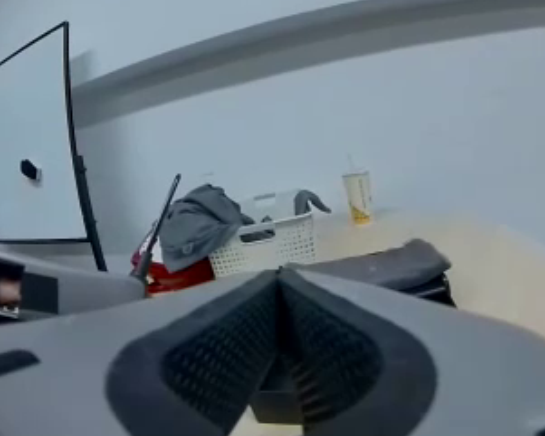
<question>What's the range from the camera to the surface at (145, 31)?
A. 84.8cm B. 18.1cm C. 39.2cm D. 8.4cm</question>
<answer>A</answer>
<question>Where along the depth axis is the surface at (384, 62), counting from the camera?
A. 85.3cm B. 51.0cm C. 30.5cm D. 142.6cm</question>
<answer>A</answer>
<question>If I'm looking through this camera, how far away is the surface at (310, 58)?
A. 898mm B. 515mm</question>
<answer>A</answer>
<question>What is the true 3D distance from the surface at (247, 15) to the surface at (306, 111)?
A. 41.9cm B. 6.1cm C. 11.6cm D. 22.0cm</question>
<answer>A</answer>
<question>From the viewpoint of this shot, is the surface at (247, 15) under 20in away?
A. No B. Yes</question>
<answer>A</answer>
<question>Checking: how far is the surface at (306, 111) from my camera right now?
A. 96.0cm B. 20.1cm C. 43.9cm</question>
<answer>A</answer>
